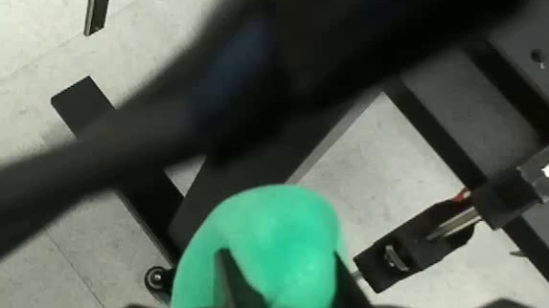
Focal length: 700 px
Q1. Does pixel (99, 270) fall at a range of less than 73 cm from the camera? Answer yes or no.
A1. No

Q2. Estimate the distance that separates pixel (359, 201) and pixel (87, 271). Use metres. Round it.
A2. Approximately 0.47 m

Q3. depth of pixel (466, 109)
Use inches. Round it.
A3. Approximately 13 in

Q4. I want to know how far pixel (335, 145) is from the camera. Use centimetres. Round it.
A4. Approximately 123 cm

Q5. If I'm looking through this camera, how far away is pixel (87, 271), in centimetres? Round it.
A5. Approximately 101 cm

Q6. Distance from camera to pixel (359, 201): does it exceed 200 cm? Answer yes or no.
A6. No

